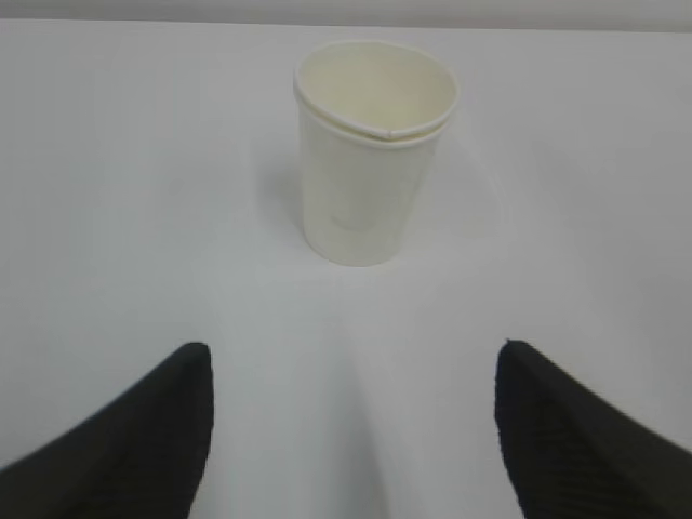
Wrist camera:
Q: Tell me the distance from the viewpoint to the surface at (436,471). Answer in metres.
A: About 0.196 m
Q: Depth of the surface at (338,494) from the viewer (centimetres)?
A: About 18.6 cm
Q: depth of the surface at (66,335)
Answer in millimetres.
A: About 219 mm
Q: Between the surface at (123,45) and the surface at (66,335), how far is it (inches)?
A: About 10.0 in
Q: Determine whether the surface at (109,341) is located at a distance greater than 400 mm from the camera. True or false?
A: False
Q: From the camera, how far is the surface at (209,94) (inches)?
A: About 14.2 in
